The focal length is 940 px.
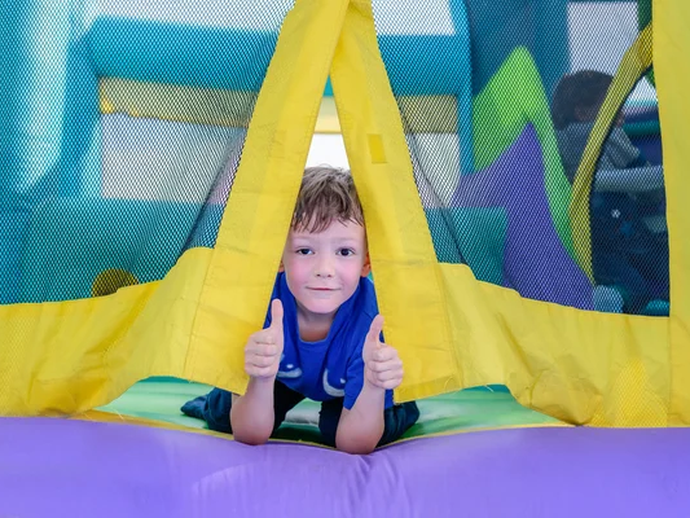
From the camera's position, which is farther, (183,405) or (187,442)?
(183,405)

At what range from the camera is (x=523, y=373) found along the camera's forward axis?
137cm

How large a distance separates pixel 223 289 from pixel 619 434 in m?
0.58

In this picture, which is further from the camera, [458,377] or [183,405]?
[183,405]

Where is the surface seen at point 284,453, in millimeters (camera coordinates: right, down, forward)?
(-76, 244, 1174)

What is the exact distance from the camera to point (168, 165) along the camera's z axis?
133 centimetres

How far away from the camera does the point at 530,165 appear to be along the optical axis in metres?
1.41

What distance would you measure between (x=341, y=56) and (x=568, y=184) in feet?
1.33

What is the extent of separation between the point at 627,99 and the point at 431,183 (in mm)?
353

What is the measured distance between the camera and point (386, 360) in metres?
1.22

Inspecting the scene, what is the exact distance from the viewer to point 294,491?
1.09m

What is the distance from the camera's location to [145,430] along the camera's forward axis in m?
1.22

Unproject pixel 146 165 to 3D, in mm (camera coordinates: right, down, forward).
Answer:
(-282, -134, 1330)

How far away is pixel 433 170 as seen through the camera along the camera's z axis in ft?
4.51

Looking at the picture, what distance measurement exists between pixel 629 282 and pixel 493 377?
0.32 meters

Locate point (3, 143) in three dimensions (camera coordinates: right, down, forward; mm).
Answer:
(-506, -171, 1378)

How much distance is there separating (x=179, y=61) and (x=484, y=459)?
2.28ft

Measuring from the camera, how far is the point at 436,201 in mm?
1375

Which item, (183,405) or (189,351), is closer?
(189,351)

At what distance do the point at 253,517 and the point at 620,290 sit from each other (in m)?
0.71

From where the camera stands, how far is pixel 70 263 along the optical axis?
1367 millimetres
